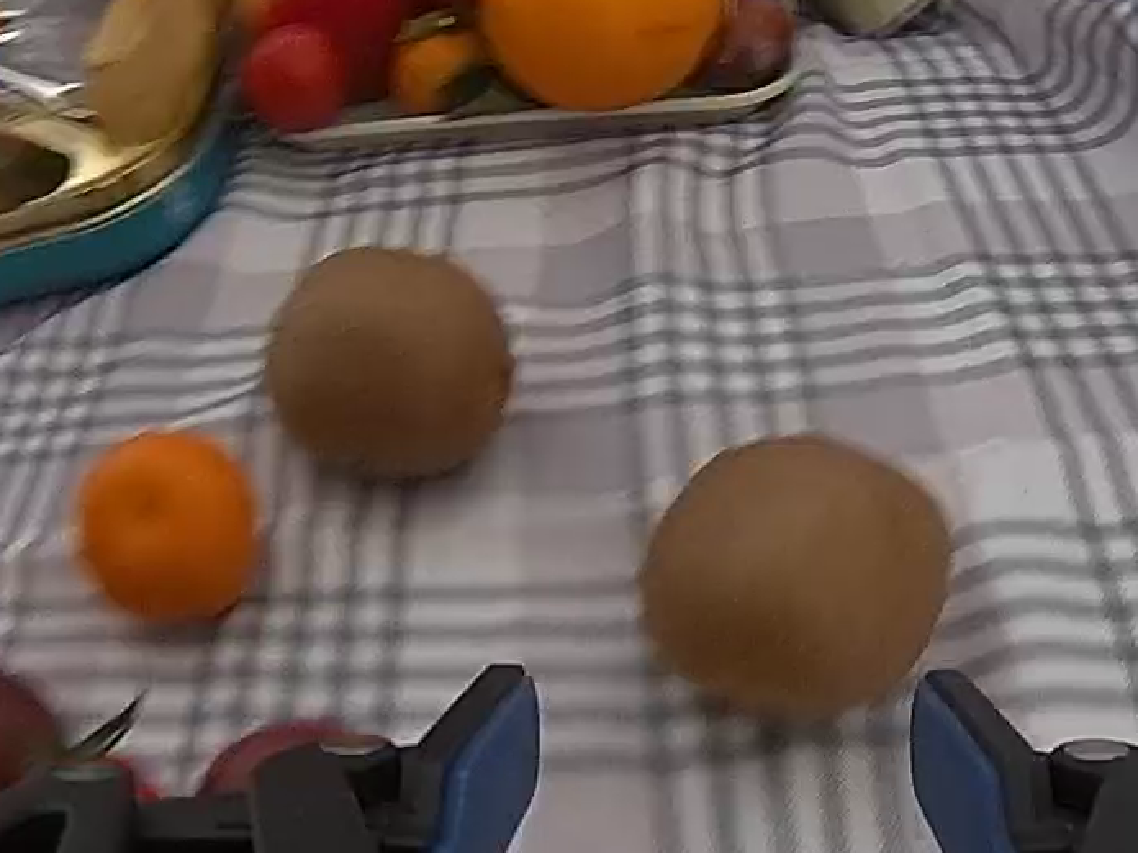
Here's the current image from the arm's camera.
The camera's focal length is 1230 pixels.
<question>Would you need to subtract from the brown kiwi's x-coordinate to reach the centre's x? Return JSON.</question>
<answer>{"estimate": "yes"}</answer>
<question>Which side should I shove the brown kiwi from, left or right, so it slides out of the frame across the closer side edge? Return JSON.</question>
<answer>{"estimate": "left"}</answer>
